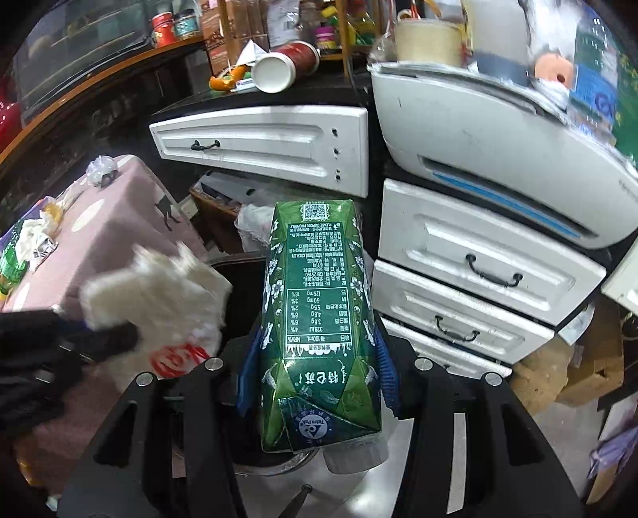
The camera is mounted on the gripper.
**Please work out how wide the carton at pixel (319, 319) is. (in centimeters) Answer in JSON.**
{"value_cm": 4.7}

